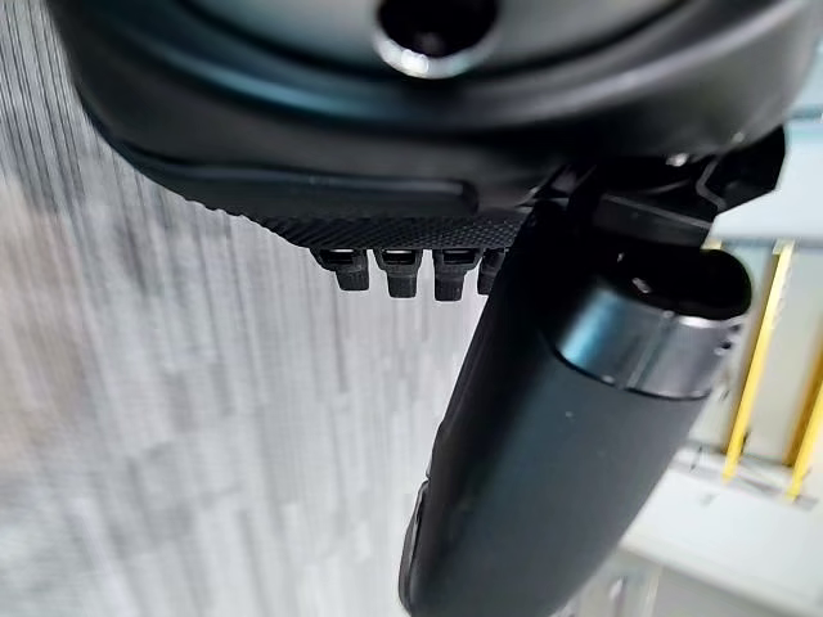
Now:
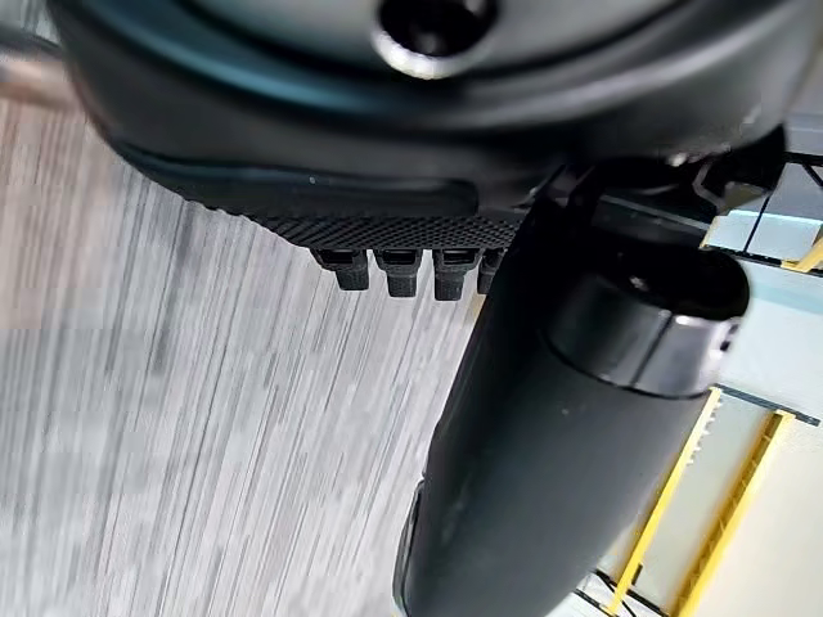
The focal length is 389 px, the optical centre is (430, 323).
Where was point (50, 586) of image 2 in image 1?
[329, 548]
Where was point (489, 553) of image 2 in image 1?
on the gripper
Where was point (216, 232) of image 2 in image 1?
hidden
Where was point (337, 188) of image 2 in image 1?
on the gripper
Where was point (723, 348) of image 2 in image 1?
on the gripper
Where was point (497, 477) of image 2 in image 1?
on the gripper
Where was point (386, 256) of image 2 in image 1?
on the gripper
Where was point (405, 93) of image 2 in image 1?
on the gripper
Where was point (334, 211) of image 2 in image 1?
on the gripper
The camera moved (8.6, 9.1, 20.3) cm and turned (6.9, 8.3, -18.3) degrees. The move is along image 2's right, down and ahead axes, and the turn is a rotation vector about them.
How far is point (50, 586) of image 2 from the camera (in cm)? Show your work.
Same point in image 1: (329, 548)
Lens distortion: too large to triangulate
Depth by eye ≈ 65.4 cm
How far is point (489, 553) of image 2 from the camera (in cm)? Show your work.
Same point in image 1: it moves with the camera, so can't triangulate
Depth by eye ≈ 6.5 cm
